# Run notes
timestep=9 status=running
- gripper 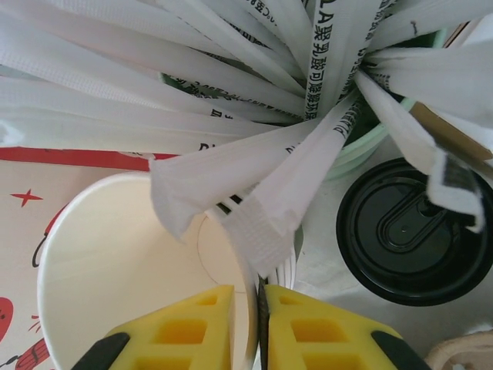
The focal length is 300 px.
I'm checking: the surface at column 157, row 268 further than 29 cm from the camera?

No.

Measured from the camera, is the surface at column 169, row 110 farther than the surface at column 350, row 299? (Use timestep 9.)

No.

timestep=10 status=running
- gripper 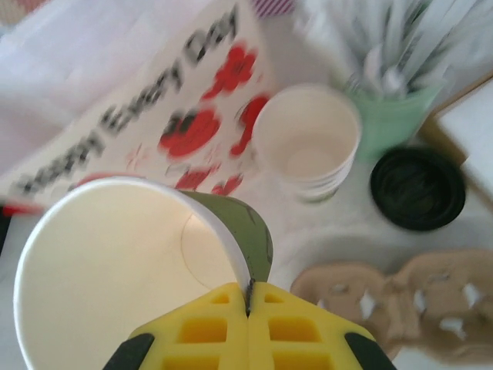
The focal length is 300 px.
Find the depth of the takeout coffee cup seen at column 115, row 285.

Approximately 13.5 cm.

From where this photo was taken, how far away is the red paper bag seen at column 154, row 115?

Approximately 21.2 cm.

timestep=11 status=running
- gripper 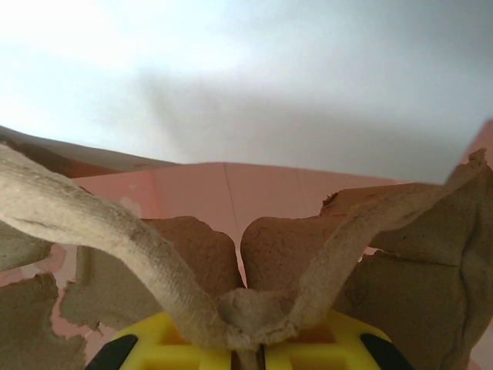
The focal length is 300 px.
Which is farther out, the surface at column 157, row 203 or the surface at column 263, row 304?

The surface at column 157, row 203.

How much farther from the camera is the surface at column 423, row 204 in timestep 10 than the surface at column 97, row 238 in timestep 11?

26.7 cm.

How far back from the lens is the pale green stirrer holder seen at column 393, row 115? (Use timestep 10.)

Approximately 26.7 cm.

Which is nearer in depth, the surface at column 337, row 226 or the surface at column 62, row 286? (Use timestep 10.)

The surface at column 62, row 286.

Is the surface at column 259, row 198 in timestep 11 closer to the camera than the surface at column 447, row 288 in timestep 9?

No.

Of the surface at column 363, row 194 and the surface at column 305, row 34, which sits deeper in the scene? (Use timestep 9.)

The surface at column 363, row 194.

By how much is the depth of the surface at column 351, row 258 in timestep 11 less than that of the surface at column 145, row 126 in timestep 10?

15.3 cm.

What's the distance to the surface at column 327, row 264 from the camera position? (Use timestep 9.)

Approximately 24.9 cm.

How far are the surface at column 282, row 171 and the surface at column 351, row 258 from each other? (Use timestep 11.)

Approximately 20.5 cm.

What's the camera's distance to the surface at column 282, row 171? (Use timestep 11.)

Approximately 26.6 cm.

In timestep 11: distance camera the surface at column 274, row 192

Approximately 27.1 cm.

